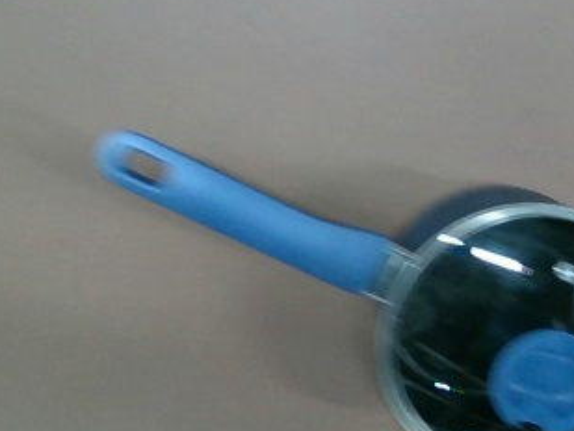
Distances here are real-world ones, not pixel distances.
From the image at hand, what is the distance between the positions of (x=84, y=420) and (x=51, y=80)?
237 millimetres

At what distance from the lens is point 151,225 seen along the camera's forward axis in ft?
1.60

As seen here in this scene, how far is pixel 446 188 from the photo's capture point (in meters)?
0.47

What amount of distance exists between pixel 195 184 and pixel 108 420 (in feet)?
0.75

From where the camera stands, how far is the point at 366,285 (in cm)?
41.7

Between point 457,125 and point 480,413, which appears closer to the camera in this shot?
point 480,413

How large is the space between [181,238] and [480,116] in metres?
0.21

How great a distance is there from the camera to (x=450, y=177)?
472mm

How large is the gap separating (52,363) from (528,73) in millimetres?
376

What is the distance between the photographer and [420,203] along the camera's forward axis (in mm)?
478

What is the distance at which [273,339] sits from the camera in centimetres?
50.5

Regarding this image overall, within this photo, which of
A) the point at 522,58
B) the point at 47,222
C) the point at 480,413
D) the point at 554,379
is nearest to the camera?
the point at 554,379

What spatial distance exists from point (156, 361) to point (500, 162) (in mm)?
272

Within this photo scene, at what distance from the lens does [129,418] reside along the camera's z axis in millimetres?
523

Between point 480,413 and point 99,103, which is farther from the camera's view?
point 99,103

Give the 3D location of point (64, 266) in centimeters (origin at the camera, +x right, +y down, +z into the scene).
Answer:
(-14.8, 3.4, 49.5)

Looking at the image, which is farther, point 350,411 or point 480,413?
point 350,411

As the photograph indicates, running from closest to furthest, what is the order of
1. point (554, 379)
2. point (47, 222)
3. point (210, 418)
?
point (554, 379) → point (47, 222) → point (210, 418)

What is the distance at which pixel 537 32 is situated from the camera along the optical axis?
44.6cm

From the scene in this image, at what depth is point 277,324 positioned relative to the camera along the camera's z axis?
19.77 inches

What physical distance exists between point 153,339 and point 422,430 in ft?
0.64

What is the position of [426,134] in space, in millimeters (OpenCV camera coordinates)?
(92, -53, 465)

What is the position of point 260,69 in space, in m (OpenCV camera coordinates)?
(-0.016, -0.092, 0.459)
